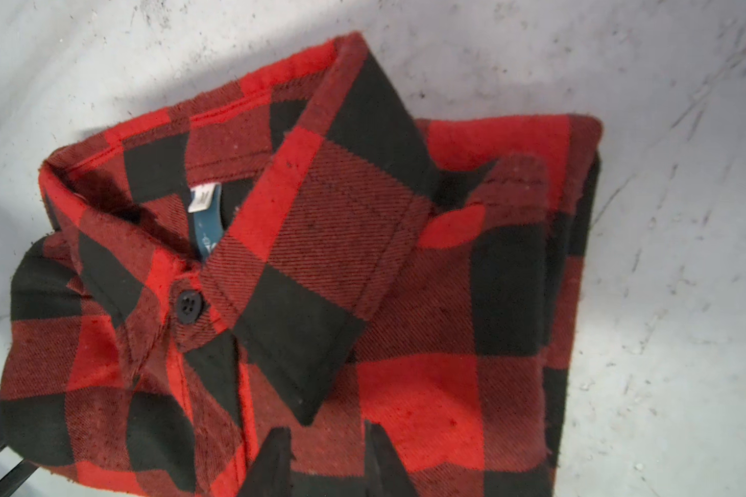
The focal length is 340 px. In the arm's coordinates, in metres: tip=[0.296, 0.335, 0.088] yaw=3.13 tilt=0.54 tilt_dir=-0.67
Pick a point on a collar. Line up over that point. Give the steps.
Collar: pixel (315, 246)
Where the gripper would land: (347, 403)
Error right in the picture ≈ -0.006 m
Error up in the picture ≈ 0.049 m
Picture right, in the arm's axes = (cos(yaw), sin(yaw)) = (cos(3.13), sin(3.13)) = (-1.000, 0.012)
Picture up, in the arm's axes = (-sin(yaw), cos(yaw)) = (-0.012, -1.000)
Move = error right × picture right + error up × picture up = -0.006 × (-1.000, 0.012) + 0.049 × (-0.012, -1.000) = (0.005, -0.049) m
Goal = tip + move = (0.296, 0.335) + (0.005, -0.049) = (0.301, 0.286) m
Distance to move = √(0.005² + (-0.049)²) = 0.049 m
Lined up already (within 0.02 m)? 0.049 ≥ 0.02, so no
